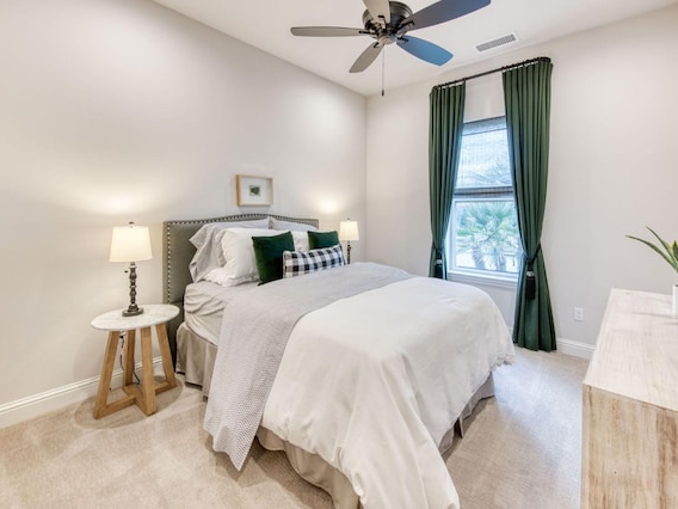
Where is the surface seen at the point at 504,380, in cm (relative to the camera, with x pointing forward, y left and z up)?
(264, -135, -102)

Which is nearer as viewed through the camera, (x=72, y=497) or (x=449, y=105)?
(x=72, y=497)

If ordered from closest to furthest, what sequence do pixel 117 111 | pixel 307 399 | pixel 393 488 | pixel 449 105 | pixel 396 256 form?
pixel 393 488 → pixel 307 399 → pixel 117 111 → pixel 449 105 → pixel 396 256

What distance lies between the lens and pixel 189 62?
2925 mm

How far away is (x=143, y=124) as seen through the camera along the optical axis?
2684 mm

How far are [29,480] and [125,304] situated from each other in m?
1.21

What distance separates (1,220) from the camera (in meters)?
2.13

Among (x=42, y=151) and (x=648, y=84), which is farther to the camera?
(x=648, y=84)

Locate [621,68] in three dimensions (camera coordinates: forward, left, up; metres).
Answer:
(2.77, -2.44, 1.60)

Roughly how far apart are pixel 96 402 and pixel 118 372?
35 centimetres

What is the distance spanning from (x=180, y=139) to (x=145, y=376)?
192 centimetres

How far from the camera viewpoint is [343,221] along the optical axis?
4.31 metres

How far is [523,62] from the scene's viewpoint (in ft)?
10.4

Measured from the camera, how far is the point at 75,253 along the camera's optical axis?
2.42 metres

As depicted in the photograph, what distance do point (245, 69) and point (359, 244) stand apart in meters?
2.55

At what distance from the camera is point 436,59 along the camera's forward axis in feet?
8.22

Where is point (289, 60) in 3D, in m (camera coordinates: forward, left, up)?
(3.65, 0.53, 2.12)

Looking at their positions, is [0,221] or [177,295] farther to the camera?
[177,295]

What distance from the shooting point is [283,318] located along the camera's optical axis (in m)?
1.79

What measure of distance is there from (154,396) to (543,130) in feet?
12.9

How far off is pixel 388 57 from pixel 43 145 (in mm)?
3093

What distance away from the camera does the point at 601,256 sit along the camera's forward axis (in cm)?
295

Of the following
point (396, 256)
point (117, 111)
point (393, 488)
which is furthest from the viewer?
point (396, 256)
